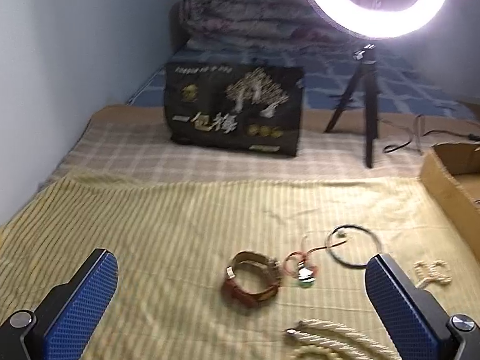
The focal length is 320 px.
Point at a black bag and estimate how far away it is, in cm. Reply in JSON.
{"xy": [241, 107], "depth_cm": 51.1}
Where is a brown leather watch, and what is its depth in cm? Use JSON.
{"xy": [264, 264], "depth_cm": 33.2}
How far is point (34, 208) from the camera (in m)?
0.39
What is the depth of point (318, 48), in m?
1.19
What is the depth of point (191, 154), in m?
0.53
